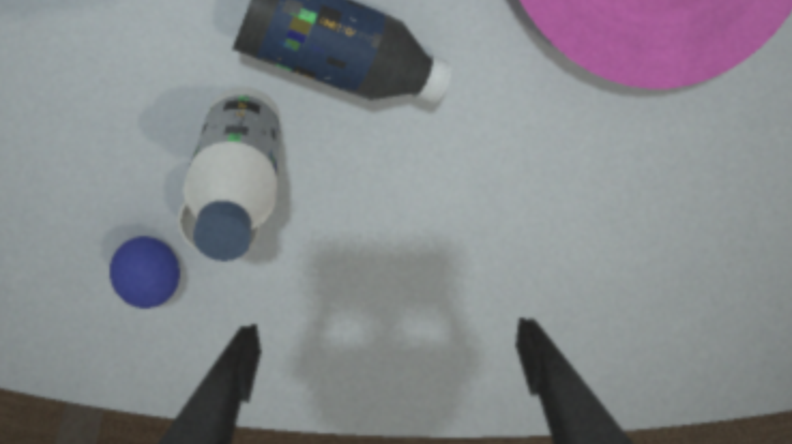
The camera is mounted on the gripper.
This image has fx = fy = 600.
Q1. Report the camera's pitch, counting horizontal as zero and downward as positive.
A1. roughly 54°

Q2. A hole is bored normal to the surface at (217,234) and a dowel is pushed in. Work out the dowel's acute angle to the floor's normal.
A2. roughly 0°

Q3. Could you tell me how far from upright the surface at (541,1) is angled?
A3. roughly 60°

